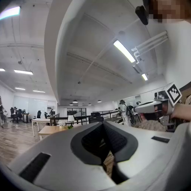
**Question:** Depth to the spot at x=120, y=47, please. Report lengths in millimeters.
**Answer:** About 1191 mm.

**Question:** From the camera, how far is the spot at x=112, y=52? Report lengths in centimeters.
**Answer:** About 178.9 cm.

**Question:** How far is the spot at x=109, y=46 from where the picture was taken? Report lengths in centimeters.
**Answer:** About 156.5 cm.

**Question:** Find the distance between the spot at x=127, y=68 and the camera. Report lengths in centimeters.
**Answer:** About 261.8 cm.

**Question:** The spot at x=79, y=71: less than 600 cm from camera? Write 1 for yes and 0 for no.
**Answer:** 1

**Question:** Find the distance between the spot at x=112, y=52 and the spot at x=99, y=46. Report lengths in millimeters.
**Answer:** About 558 mm.

